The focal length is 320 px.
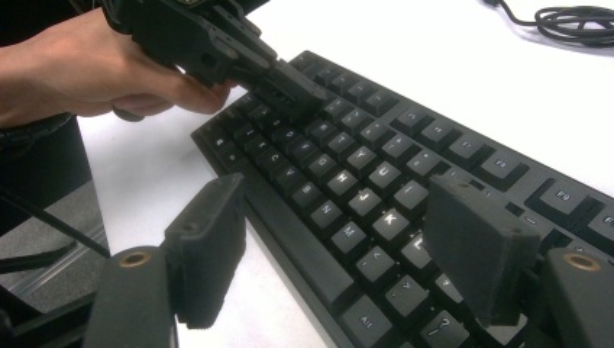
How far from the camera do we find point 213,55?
0.177m

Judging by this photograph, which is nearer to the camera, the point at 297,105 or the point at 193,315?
the point at 193,315

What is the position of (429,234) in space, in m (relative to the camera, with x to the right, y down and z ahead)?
(0.038, 0.019, 0.097)

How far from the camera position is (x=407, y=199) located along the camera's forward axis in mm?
157

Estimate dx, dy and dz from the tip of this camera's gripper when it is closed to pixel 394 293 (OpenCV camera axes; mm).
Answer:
(28, 44, 21)

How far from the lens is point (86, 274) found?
1.079 metres

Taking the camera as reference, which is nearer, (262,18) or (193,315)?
(193,315)

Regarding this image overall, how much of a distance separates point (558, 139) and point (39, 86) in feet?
1.049

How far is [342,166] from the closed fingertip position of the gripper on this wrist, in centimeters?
8.0

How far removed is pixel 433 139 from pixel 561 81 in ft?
0.349

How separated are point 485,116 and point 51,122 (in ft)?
1.009

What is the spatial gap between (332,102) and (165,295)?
0.184 metres

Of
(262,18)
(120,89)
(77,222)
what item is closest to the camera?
(120,89)

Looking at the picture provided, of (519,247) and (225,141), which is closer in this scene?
(519,247)

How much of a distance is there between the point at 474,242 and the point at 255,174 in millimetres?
150

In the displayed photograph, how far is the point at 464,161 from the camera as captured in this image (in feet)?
0.529

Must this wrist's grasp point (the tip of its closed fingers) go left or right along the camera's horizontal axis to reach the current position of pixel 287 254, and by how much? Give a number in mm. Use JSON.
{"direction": "left", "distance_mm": 19}

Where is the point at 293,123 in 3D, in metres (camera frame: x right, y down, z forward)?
(-0.009, -0.036, 0.225)

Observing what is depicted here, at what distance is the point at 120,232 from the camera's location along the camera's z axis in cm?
23.5

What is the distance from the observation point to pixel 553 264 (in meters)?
0.062

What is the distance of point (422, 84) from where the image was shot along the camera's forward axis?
23.8 centimetres

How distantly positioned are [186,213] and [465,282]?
72 mm

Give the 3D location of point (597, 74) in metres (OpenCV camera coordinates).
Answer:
(0.182, -0.062, 0.196)

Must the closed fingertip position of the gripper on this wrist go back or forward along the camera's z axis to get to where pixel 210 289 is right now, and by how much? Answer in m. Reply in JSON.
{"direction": "back", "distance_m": 0.041}

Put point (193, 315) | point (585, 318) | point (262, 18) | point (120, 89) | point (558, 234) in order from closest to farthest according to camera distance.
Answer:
point (585, 318), point (193, 315), point (558, 234), point (120, 89), point (262, 18)

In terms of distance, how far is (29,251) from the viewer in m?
1.230

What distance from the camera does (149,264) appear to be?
0.063 metres
